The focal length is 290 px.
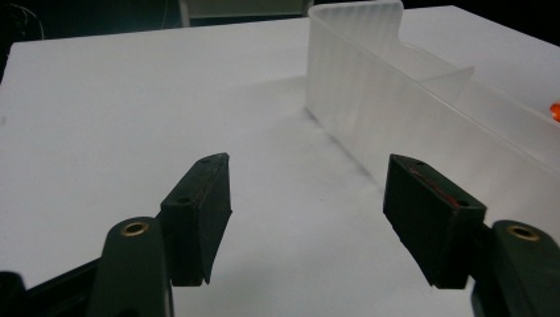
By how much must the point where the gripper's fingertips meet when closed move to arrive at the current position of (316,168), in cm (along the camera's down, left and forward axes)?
(0.1, -2.0, 12.4)

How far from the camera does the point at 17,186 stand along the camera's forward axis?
19.9 cm

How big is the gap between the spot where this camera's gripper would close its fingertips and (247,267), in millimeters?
88

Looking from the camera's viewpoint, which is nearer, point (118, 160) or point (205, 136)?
point (118, 160)

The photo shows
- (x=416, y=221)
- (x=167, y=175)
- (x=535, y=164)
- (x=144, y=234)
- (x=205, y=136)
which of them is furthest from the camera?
(x=205, y=136)

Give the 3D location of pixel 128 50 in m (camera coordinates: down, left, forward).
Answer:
(-0.133, 0.187, 0.351)

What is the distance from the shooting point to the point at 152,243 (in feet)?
0.199

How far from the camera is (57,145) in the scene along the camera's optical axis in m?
0.229

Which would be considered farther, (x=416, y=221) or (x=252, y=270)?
(x=252, y=270)

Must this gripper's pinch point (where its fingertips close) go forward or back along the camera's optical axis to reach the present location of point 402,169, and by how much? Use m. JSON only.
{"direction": "back", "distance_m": 0.022}

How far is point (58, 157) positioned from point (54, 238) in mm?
75

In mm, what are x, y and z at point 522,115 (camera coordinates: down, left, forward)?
(-36, -203, 239)

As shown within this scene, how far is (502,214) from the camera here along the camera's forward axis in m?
0.145

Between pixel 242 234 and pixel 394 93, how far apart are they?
0.134 metres

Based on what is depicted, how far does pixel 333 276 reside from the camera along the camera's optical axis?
174 millimetres

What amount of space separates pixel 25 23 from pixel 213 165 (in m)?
1.781

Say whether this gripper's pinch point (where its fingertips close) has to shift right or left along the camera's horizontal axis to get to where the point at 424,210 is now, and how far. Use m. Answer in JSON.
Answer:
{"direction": "right", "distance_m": 0.031}

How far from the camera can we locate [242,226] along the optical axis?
193 millimetres

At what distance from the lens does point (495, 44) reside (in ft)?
1.597

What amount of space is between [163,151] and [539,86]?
482mm

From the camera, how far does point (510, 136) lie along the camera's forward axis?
0.810 feet

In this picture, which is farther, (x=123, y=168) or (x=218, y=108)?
(x=218, y=108)

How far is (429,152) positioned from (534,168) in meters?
0.052

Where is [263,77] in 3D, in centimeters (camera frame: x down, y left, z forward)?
(-9.5, 2.0, 33.4)

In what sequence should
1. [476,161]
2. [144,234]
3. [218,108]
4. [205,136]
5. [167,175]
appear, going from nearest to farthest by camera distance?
1. [144,234]
2. [476,161]
3. [167,175]
4. [205,136]
5. [218,108]

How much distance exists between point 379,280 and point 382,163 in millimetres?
84

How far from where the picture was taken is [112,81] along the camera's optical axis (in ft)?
0.987
